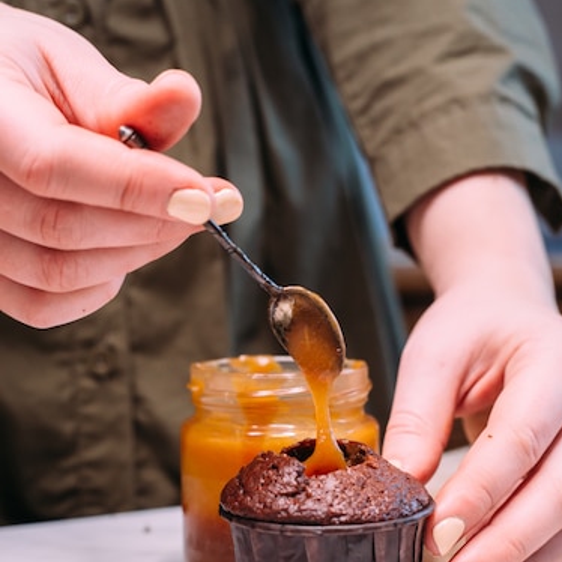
Operator: Could you check which is nearer to the camera, the spot at pixel (179, 53) or the spot at pixel (215, 450)?
[A] the spot at pixel (179, 53)
[B] the spot at pixel (215, 450)
Robot: B
Operator: Give me the depth of the glass jar.
[A] 96.9 centimeters
[B] 230.0 centimeters
[C] 62.9 centimeters
[D] 149.3 centimeters
Robot: C
Operator: Work out how far the glass jar located at (247, 432) is from the chocolate muffin located at (326, 547).
[A] 7.3 centimeters
[B] 17.2 centimeters
[C] 11.2 centimeters
Robot: A
Operator: how far away is the chocolate muffin located at (326, 547) from the camera in this shot
[A] 17.8 centimeters
[B] 56.9 centimeters
[C] 9.9 centimeters
[D] 31.8 centimeters
Robot: B
Operator: Using depth, how far is the spot at pixel (215, 450) from the spot at pixel (179, 53)?
[A] 11.5 centimeters
[B] 6.0 centimeters
[C] 21.9 centimeters
Robot: C
